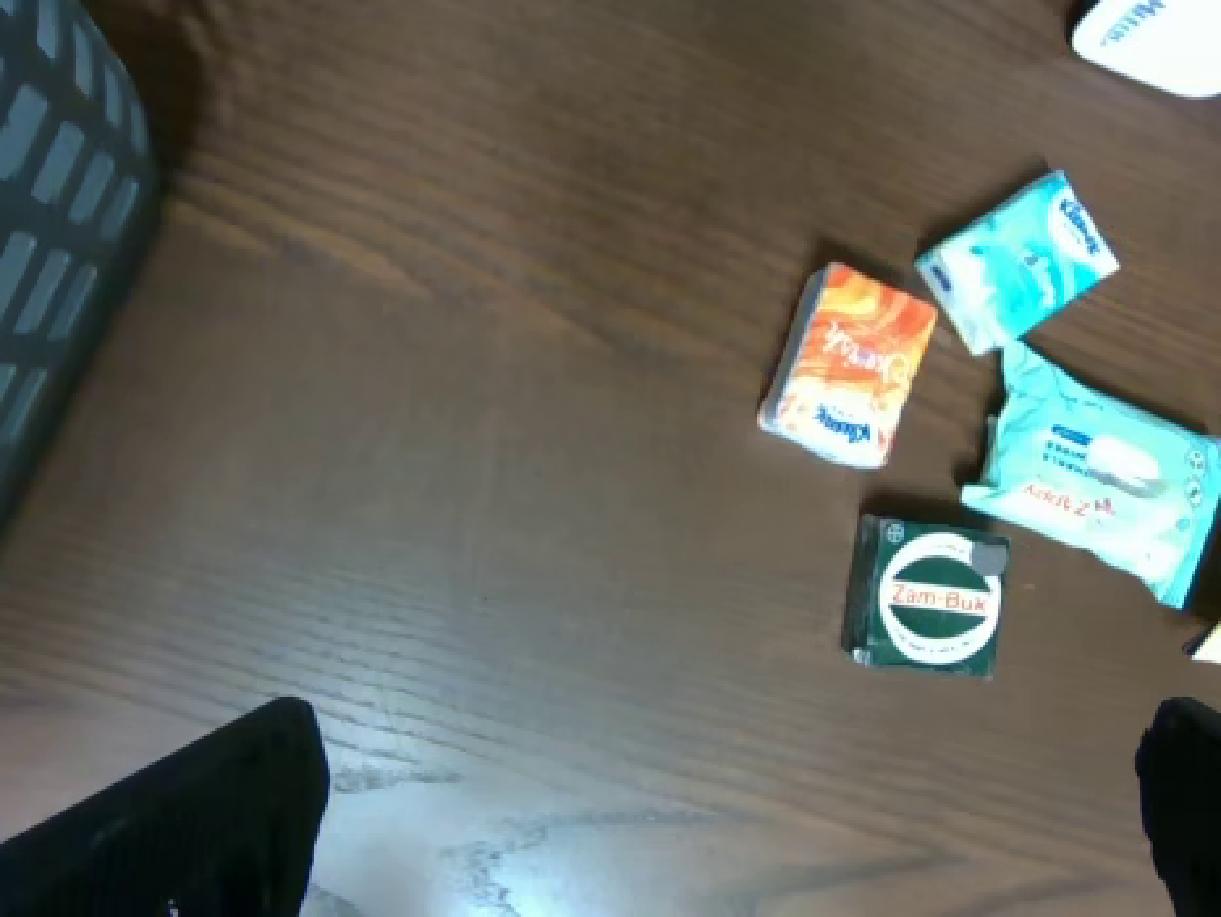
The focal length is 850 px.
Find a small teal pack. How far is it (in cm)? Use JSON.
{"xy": [1012, 271], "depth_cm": 36.7}
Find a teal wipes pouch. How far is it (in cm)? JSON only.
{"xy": [1104, 475], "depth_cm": 37.0}
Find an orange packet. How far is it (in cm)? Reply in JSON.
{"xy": [860, 331], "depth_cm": 35.1}
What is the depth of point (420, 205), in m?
0.342
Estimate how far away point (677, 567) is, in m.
0.361
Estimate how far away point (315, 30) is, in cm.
33.4
